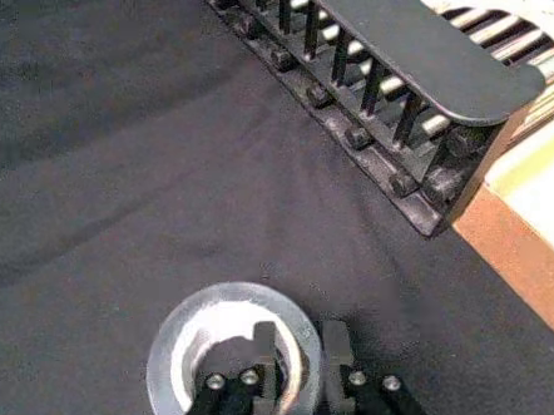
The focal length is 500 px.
How far into the scene is pixel <518, 97>, counting from the camera? I need it in inches. A rough figure will do. Leave out the unit.

6

What's the z-distance of pixel <253, 388> from the camera? I need it in inches. A rough figure will do. Leave out the unit.

6

Depth to pixel <135, 38>, please. I need it in inches. A rough figure will do. Leave out the unit.

11

So how far away from us is pixel <224, 243> in this picture? I need it in inches. A rough figure will do. Leave out the unit.

9

Roughly how far is pixel <189, 336> from pixel <401, 34> in the actual scene? I need it in inches. A rough figure will do. Leave out the unit.

5

